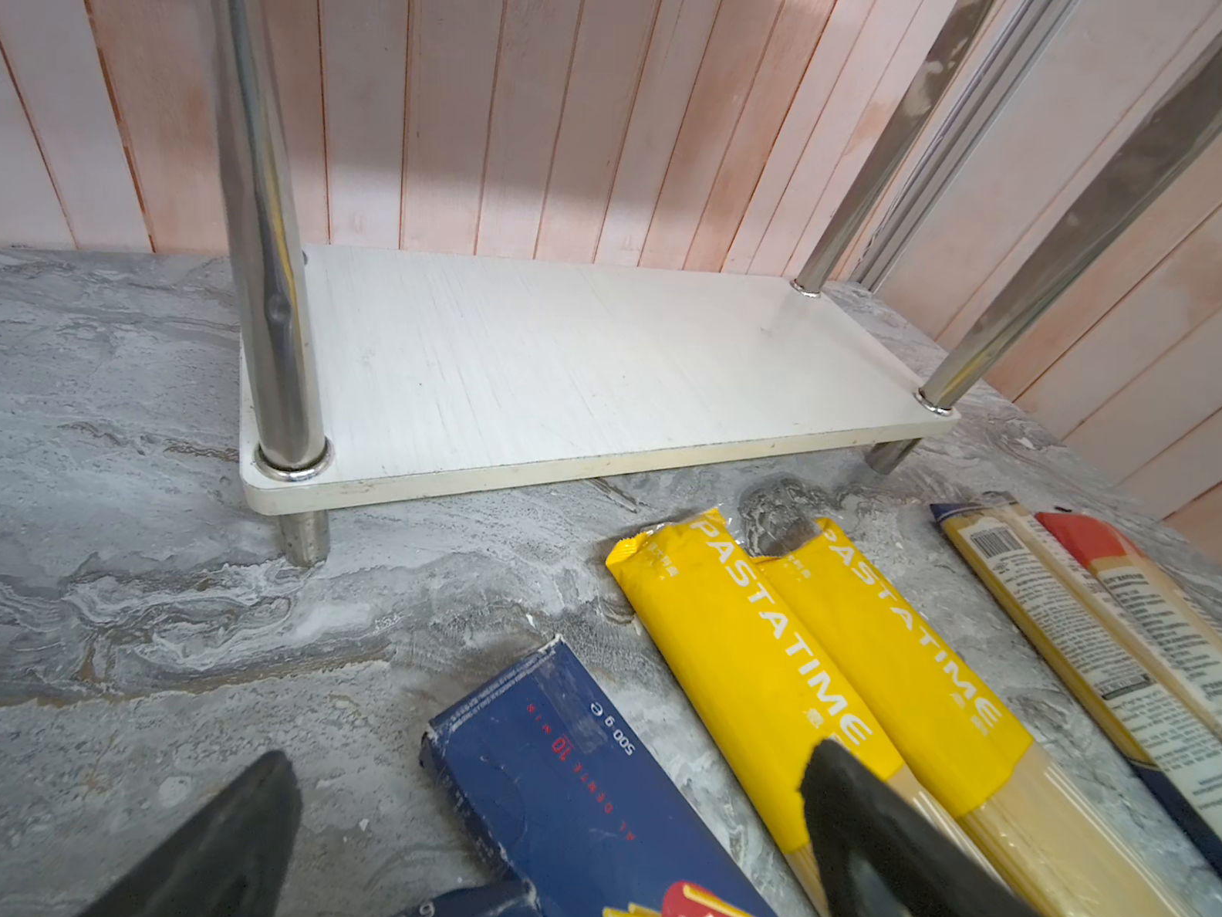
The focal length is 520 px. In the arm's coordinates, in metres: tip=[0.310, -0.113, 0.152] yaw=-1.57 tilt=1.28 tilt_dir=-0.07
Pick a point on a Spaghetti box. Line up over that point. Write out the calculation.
Spaghetti box: at (576, 815)
Spot straight below the gripper: (486, 878)
Error right in the image ≈ 0.034 m
Error up in the image ≈ 0.023 m
Image right, in the arm's axes = (cos(yaw), sin(yaw)) = (cos(-1.57), sin(-1.57)) = (0.001, -1.000)
Image up, in the arm's axes = (-sin(yaw), cos(yaw)) = (1.000, 0.001)
Move = error right × image right + error up × image up = 0.034 × (0.001, -1.000) + 0.023 × (1.000, 0.001) = (0.023, -0.034) m
Target = tip + move = (0.310, -0.113) + (0.023, -0.034) = (0.333, -0.147) m
Length of the move = √(0.023² + (-0.034)²) = 0.041 m
Already lined up (within 0.02 m)? 0.041 ≥ 0.02, so no
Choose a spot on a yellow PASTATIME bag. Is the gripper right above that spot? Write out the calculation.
Yellow PASTATIME bag: at (962, 741)
Spot straight below the gripper: (486, 878)
Error right in the image ≈ 0.244 m
Error up in the image ≈ 0.067 m
Image right, in the arm's axes = (cos(yaw), sin(yaw)) = (cos(-1.57), sin(-1.57)) = (0.001, -1.000)
Image up, in the arm's axes = (-sin(yaw), cos(yaw)) = (1.000, 0.001)
Move = error right × image right + error up × image up = 0.244 × (0.001, -1.000) + 0.067 × (1.000, 0.001) = (0.067, -0.244) m
Target = tip + move = (0.310, -0.113) + (0.067, -0.244) = (0.377, -0.357) m
Length of the move = √(0.067² + (-0.244)²) = 0.253 m
Lined up (within 0.02 m)? 0.253 ≥ 0.02, so no
